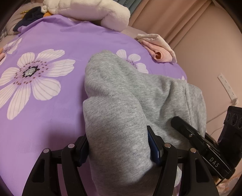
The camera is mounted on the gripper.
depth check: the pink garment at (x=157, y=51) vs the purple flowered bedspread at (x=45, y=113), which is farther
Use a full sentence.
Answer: When the pink garment at (x=157, y=51) and the purple flowered bedspread at (x=45, y=113) are compared by camera distance, the farther is the pink garment.
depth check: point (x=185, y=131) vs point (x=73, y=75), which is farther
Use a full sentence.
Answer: When point (x=185, y=131) and point (x=73, y=75) are compared by camera distance, the farther is point (x=73, y=75).
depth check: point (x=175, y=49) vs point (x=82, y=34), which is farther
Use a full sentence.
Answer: When point (x=175, y=49) and point (x=82, y=34) are compared by camera distance, the farther is point (x=175, y=49).
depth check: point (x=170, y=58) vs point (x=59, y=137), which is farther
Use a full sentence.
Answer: When point (x=170, y=58) and point (x=59, y=137) are compared by camera distance, the farther is point (x=170, y=58).
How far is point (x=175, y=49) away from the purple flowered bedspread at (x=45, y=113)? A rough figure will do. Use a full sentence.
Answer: The real-world distance between point (x=175, y=49) and the purple flowered bedspread at (x=45, y=113) is approximately 1761 millimetres.
